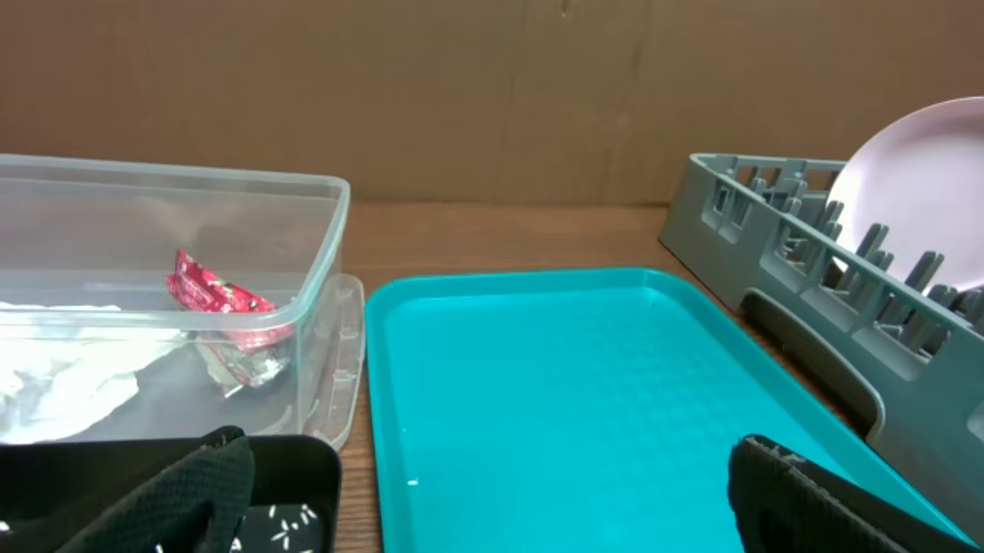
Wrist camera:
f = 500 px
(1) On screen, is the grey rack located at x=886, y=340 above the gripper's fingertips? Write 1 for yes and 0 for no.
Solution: 1.
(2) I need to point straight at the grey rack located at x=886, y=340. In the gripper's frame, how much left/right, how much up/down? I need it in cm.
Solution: It's 27.1 centimeters right and 11.7 centimeters down in the gripper's frame.
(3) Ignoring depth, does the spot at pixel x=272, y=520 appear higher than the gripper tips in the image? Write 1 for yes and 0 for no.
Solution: 0.
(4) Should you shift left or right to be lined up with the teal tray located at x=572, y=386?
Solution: Right, I think.
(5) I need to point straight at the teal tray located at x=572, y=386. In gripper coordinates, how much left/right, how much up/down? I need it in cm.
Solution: It's 5.5 centimeters right and 15.3 centimeters down.
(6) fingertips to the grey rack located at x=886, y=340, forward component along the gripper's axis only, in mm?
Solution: Close to 218 millimeters.
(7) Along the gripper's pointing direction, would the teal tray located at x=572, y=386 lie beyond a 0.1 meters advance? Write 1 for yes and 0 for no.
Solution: 1
